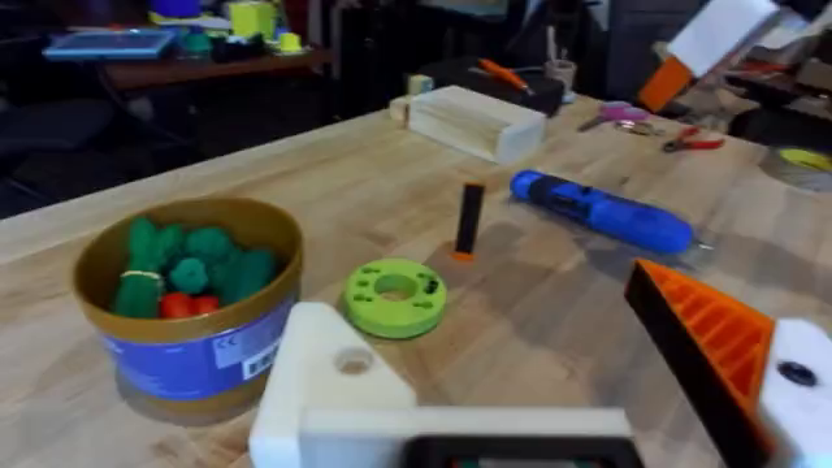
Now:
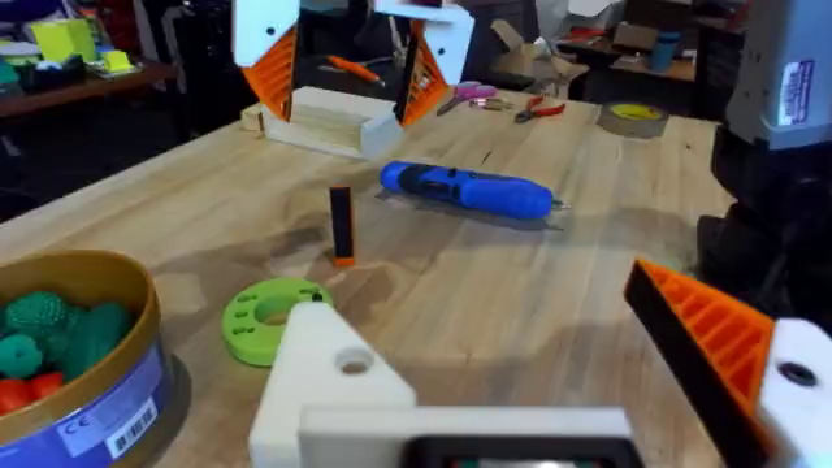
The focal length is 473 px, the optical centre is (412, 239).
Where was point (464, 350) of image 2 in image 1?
[567, 367]
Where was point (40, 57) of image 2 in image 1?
[231, 32]
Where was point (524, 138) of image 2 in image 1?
[670, 168]
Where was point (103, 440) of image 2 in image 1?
[241, 361]
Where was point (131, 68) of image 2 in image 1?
[299, 50]
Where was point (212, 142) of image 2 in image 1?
[359, 125]
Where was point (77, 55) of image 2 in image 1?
[259, 33]
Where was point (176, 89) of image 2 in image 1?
[330, 73]
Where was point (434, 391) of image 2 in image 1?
[530, 400]
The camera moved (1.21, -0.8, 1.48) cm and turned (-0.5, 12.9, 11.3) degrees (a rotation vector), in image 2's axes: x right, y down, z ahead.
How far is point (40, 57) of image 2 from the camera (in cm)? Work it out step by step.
Same point in image 1: (231, 32)
Lens distortion: small
With the camera's turn undone = (231, 32) rotated by (0.5, -12.9, -11.3) degrees = (49, 55)
Disparity in x = 49 − 40 = 9 px, too small to triangulate
Depth ≈ 135.5 cm
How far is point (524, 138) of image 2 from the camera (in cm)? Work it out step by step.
Same point in image 1: (670, 168)
Lens distortion: small
With the camera's turn undone = (670, 168) rotated by (0.5, -12.9, -11.3) degrees = (529, 135)
Disparity in x = 529 − 524 = 5 px, too small to triangulate
Depth ≈ 75.7 cm
